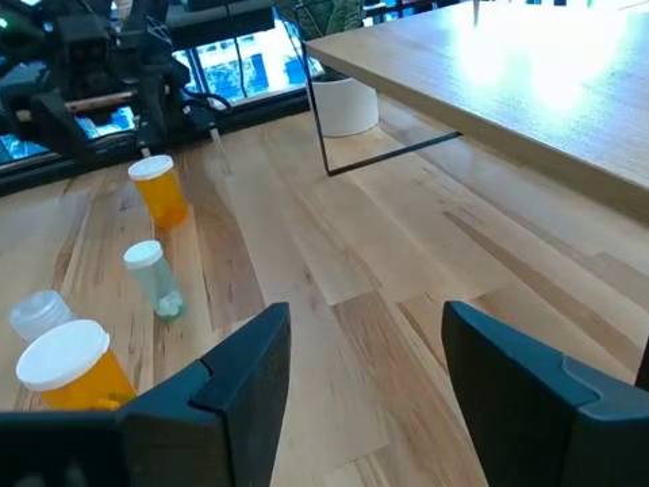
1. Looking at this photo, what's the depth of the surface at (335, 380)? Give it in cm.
It's about 27.1 cm away.
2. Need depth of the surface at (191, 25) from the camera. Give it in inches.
Around 22.0 in.
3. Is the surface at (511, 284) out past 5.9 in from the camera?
yep
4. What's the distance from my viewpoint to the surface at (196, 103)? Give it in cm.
69.5 cm.
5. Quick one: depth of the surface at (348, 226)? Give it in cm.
Around 41.0 cm.
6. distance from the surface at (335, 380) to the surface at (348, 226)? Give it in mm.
~172 mm
